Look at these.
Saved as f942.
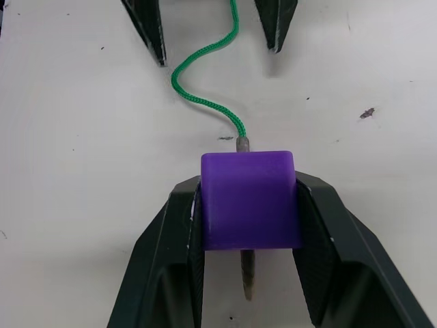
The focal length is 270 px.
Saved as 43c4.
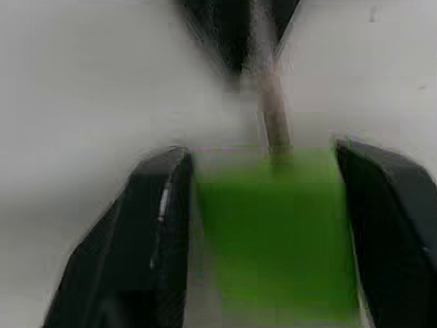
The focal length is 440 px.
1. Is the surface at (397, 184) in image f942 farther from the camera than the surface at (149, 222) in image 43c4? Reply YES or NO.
YES.
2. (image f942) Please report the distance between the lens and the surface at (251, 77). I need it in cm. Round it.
12 centimeters.
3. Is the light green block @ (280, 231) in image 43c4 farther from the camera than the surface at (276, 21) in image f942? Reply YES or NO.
NO.
